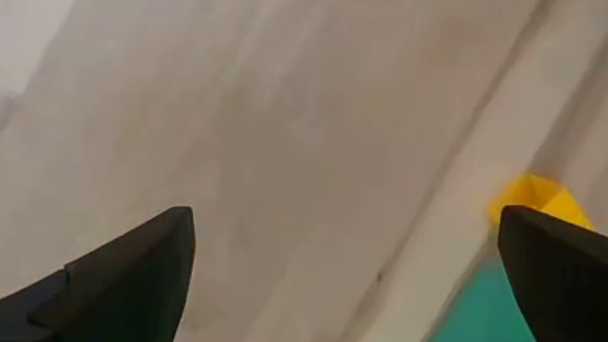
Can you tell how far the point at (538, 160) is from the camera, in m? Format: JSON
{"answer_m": 0.272}

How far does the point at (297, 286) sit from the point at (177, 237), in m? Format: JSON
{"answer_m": 0.157}

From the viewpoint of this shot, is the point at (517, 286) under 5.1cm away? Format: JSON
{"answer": false}

